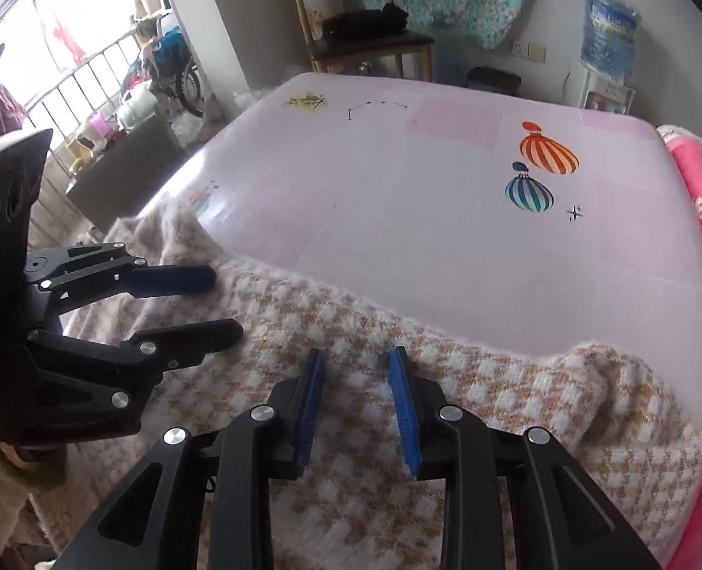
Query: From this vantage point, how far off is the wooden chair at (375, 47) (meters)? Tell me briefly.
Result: It's roughly 0.700 m from the lens.
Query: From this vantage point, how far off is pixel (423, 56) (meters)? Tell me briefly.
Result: It's roughly 0.739 m from the lens.
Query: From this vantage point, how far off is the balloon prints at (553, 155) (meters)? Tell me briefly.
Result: It's roughly 0.216 m from the lens.
